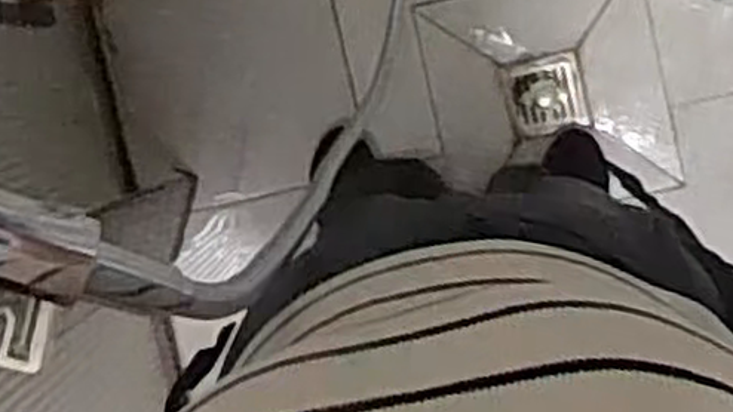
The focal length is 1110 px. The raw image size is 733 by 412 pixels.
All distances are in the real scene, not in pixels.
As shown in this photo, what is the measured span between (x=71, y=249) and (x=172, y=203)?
3.211ft

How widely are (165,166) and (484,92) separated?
39.9cm

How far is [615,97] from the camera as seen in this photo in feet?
4.43

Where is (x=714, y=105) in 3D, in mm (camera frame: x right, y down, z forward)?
(414, -120, 1298)

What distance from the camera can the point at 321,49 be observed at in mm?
1337

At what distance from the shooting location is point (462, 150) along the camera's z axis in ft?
4.46

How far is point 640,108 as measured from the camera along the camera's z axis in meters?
1.35

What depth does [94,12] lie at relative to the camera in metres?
1.29

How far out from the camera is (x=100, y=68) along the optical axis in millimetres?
1312

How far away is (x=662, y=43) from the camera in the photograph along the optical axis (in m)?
1.32

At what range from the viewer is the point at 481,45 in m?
1.34

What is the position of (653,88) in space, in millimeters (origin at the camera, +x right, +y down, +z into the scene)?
(351, -145, 1335)

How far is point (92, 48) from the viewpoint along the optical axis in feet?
4.27

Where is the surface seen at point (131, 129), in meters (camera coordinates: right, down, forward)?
(-0.282, -0.094, 1.335)
